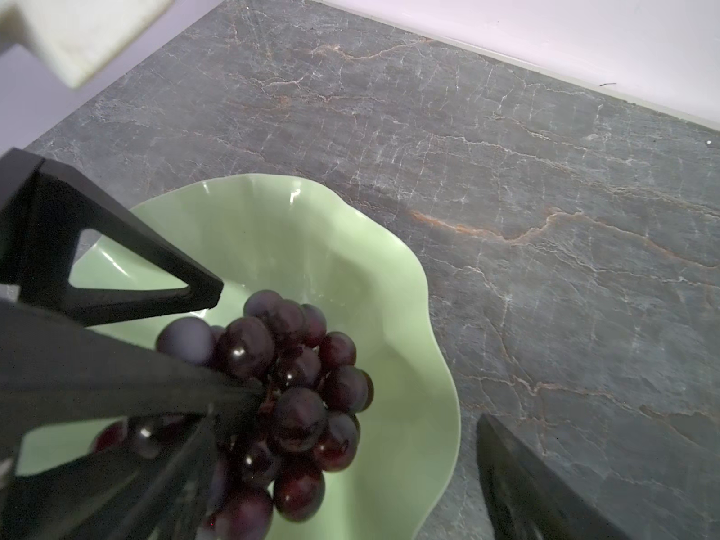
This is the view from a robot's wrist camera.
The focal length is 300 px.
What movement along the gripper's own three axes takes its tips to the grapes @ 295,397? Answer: Left by 1.5 centimeters, up by 0.2 centimeters, forward by 1.1 centimeters
